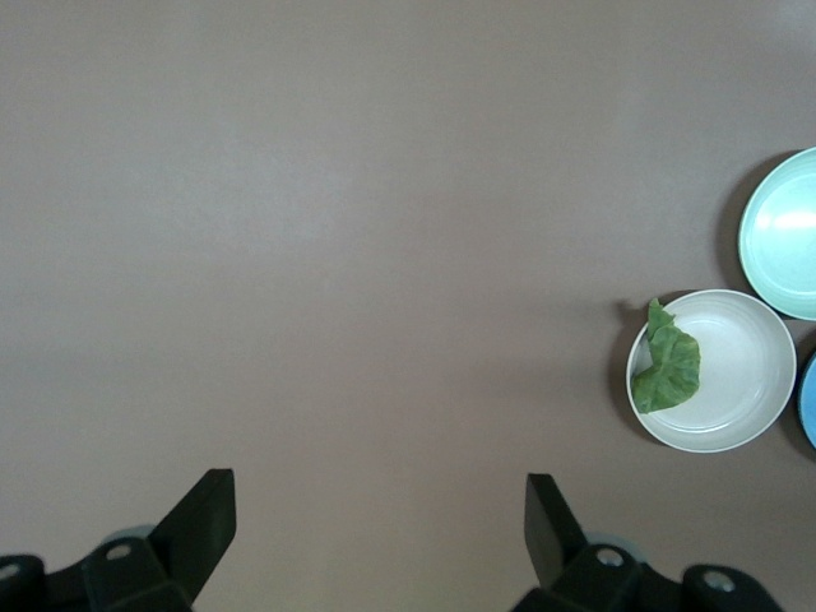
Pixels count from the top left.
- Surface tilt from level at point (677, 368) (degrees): 6
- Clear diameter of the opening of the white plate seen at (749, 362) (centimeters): 18
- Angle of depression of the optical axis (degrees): 83
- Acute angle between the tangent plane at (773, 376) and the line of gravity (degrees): 62
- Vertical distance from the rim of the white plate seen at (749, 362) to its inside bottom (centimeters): 2
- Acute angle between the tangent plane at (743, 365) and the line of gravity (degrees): 86
